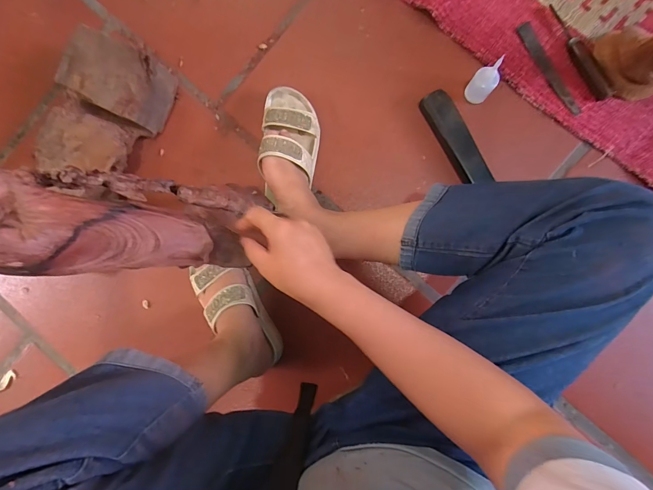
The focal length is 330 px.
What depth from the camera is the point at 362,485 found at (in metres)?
0.287

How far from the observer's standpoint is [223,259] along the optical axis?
0.413 metres

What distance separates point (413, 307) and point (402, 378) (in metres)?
0.244

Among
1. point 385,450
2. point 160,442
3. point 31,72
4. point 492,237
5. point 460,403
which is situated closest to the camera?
point 160,442

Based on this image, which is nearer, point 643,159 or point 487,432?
point 487,432

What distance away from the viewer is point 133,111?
1.661 ft

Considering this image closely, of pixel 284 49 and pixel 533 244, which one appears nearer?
pixel 533 244

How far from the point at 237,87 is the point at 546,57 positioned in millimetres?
505

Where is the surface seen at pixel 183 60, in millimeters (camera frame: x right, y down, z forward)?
(-250, -322, 584)

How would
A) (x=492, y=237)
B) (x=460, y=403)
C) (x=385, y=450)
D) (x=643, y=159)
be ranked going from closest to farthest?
1. (x=460, y=403)
2. (x=385, y=450)
3. (x=492, y=237)
4. (x=643, y=159)

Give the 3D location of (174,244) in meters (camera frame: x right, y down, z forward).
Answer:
(-0.156, 0.000, 0.343)

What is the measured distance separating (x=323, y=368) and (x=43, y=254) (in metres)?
0.425

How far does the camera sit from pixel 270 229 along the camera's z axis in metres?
0.336

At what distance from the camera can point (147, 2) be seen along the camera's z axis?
1.944 ft

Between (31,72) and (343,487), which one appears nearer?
(343,487)

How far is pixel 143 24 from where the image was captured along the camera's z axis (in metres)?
0.590

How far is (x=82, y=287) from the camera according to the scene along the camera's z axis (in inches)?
22.88

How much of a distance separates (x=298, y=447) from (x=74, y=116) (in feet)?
1.814

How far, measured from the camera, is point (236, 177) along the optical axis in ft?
1.906

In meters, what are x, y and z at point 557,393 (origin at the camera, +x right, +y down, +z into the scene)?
(0.229, 0.147, 0.332)

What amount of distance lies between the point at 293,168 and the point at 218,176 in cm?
17.4

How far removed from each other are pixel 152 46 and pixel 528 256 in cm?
67.0

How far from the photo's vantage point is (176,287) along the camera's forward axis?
0.583 meters
